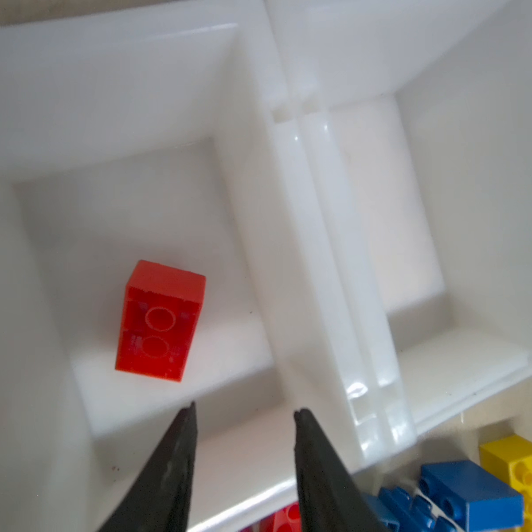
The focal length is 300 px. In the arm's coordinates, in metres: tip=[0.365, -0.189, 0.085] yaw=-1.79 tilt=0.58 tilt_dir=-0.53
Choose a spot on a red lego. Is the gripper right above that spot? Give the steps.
Red lego: at (162, 303)
Where the gripper would land: (220, 370)
Gap right in the image ≈ -0.028 m
Gap up in the image ≈ 0.035 m
Image right, in the arm's axes = (cos(yaw), sin(yaw)) = (cos(-1.79), sin(-1.79)) = (-0.217, -0.976)
Image up, in the arm's axes = (-sin(yaw), cos(yaw)) = (0.976, -0.217)
Move = gap right × image right + gap up × image up = -0.028 × (-0.217, -0.976) + 0.035 × (0.976, -0.217) = (0.040, 0.020) m
New position = tip + move = (0.365, -0.189) + (0.040, 0.020) = (0.405, -0.169) m
Length of the move = √(0.040² + 0.020²) = 0.045 m
Lined up (within 0.02 m)? 0.045 ≥ 0.02, so no
